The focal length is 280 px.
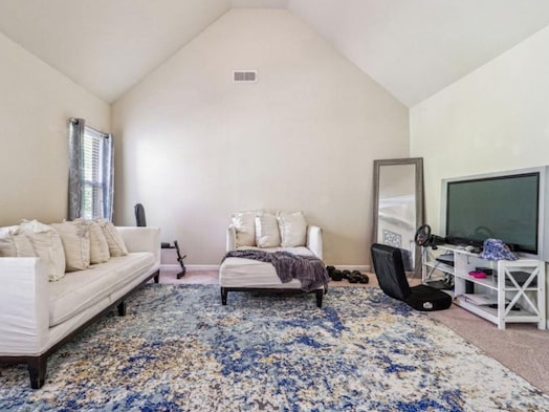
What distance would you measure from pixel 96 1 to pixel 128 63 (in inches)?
44.9

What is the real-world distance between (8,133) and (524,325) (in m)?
5.10

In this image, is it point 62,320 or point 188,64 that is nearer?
point 62,320

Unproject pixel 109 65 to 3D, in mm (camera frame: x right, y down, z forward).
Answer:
(-2279, -1934, 3685)

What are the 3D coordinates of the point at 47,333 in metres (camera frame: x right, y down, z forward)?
(-1.38, 0.78, 1.63)

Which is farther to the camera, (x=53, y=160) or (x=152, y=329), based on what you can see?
(x=53, y=160)

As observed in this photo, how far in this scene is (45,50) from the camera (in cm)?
285

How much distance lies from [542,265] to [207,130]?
4266 millimetres

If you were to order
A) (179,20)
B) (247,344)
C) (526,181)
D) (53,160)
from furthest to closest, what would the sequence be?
(179,20) > (53,160) > (526,181) > (247,344)

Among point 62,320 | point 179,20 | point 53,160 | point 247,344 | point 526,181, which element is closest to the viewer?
point 62,320

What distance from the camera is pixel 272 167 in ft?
14.9

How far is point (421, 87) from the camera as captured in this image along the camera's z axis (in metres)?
4.05

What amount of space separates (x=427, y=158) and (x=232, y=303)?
134 inches

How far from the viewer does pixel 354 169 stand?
15.1ft

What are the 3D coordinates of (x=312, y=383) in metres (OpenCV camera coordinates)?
(0.22, 1.06, 1.72)

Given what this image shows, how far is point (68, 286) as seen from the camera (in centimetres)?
197

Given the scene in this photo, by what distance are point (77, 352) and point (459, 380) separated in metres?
2.56

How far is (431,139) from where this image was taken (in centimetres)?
411

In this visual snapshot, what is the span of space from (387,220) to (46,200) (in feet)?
15.0

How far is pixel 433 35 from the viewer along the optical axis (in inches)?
126

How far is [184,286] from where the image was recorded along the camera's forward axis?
11.7 feet

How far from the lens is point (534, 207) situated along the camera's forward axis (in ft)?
8.37

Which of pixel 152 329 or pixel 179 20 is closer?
pixel 152 329
